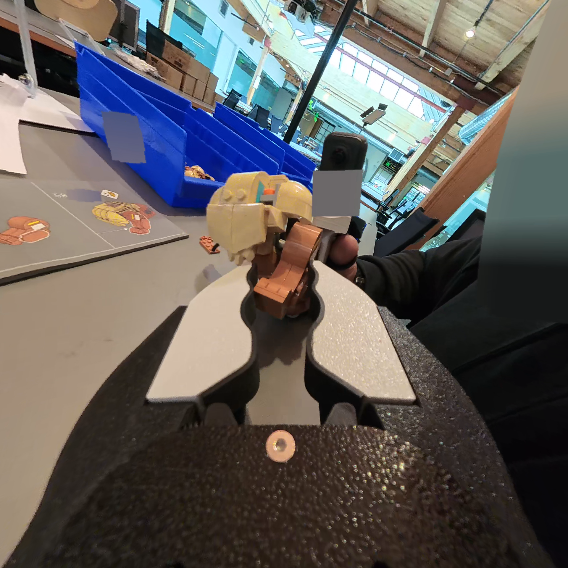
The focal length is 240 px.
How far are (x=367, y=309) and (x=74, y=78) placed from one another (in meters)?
2.310

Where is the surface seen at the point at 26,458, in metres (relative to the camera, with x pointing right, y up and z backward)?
(-0.118, -0.080, -0.109)

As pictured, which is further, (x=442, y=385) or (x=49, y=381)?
(x=49, y=381)

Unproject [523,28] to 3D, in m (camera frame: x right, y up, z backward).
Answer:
(2.909, 3.104, -2.899)

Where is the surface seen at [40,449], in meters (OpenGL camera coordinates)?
(-0.115, -0.079, -0.113)

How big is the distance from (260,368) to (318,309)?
0.136m

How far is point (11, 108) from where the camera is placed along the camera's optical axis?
0.966 ft

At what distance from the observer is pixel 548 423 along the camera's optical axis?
146mm

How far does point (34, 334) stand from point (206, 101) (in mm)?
3063

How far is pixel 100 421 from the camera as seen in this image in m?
0.057

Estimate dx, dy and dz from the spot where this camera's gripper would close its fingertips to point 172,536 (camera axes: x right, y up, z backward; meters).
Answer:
(-0.017, -0.051, 0.104)

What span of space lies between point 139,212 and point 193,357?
0.288 metres

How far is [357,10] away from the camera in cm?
398.4

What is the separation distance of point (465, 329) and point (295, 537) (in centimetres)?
26.9

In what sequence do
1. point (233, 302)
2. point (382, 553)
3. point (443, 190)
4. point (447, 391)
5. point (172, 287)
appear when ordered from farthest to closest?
point (443, 190), point (172, 287), point (233, 302), point (447, 391), point (382, 553)

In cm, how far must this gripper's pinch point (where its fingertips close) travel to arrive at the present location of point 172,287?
13.9

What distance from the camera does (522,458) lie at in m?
0.149

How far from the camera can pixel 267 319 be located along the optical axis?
0.265 m

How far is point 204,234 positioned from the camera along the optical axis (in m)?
0.336

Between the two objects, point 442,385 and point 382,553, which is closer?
point 382,553

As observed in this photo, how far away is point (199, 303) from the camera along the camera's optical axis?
0.307 ft

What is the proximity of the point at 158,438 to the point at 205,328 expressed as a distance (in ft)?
0.113

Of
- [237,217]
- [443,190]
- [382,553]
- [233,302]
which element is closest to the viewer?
[382,553]

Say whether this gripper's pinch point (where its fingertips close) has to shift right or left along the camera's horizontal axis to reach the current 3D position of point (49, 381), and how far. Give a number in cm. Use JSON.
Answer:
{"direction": "left", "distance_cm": 13.0}

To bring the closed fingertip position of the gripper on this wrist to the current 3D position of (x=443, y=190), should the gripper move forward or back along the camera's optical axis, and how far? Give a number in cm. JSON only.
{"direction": "forward", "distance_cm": 128.6}

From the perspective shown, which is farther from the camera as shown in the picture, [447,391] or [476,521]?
[447,391]

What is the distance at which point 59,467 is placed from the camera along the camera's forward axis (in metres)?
0.049
